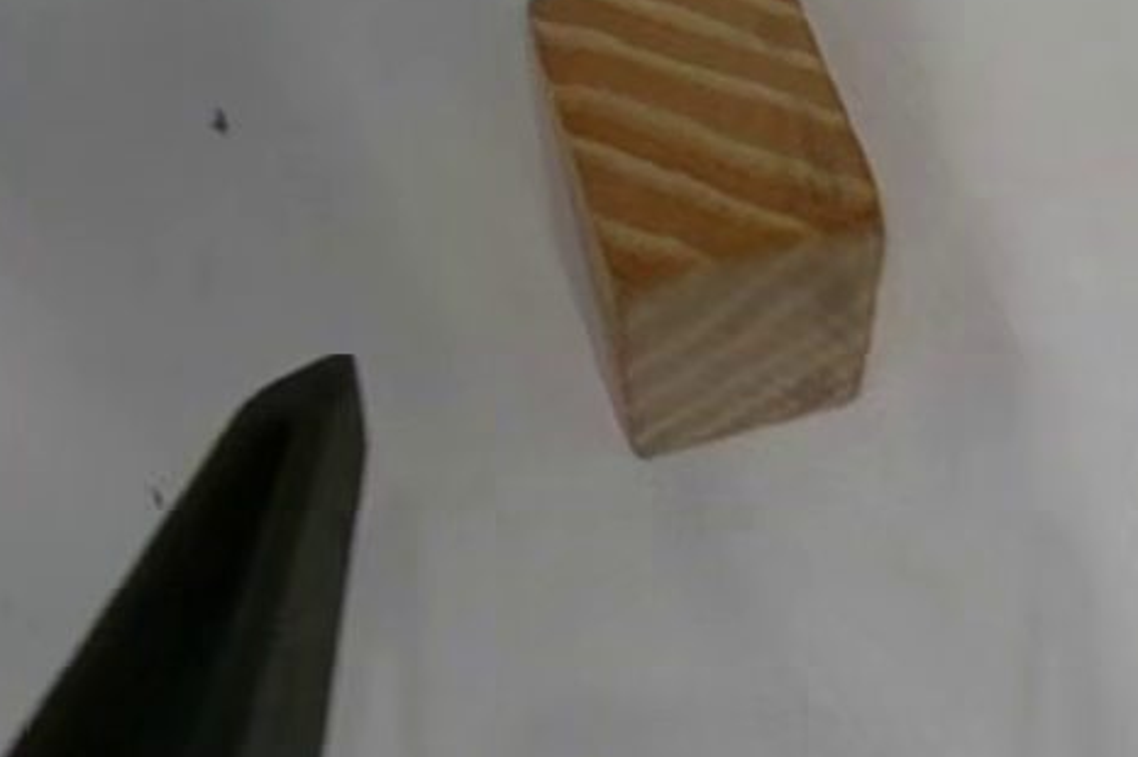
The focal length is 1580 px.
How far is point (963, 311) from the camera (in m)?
0.17
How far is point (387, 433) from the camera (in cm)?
16.0
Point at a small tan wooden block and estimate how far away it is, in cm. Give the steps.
Position in the image: (706, 196)
Edges: (577, 225), (864, 155)
Span in the image = √((864 − 577)² + (225 − 155)²) = 295 px
Actual span ≈ 2.5 cm
Distance = focal length × actual span / span in the image = 1580 × 2.5 / 295 = 13.4 cm
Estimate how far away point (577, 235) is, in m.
0.16
